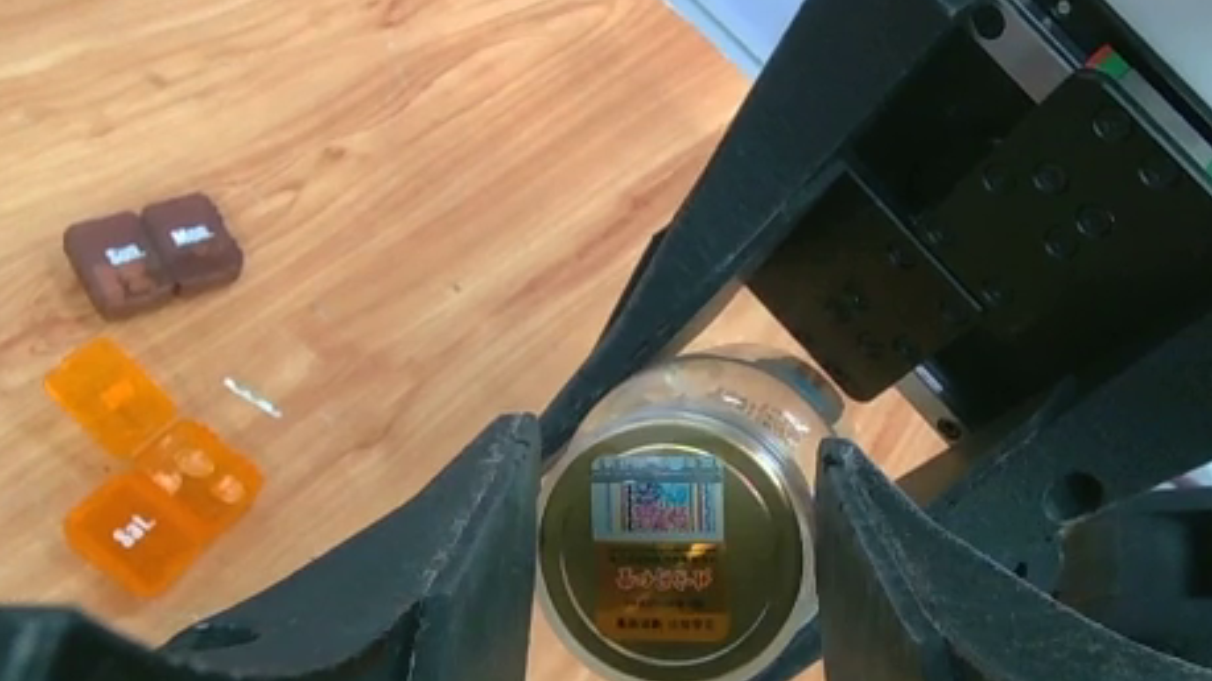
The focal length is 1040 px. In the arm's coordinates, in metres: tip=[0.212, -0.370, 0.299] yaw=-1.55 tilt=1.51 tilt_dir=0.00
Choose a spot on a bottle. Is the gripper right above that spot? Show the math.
Bottle: pixel (677, 516)
Spot straight below the gripper: (684, 454)
Offset right in the image ≈ -0.003 m
Offset up in the image ≈ -0.012 m
Image right, in the arm's axes = (cos(yaw), sin(yaw)) = (cos(-1.55), sin(-1.55)) = (0.021, -1.000)
Image up, in the arm's axes = (-sin(yaw), cos(yaw)) = (1.000, 0.021)
Move = offset right × image right + offset up × image up = -0.003 × (0.021, -1.000) + (-0.012) × (1.000, 0.021) = (-0.012, 0.003) m
New position = tip + move = (0.212, -0.370) + (-0.012, 0.003) = (0.200, -0.367) m
Distance to move = √((-0.012)² + 0.003²) = 0.012 m
Lined up (within 0.02 m)? 0.012 < 0.02, so yes
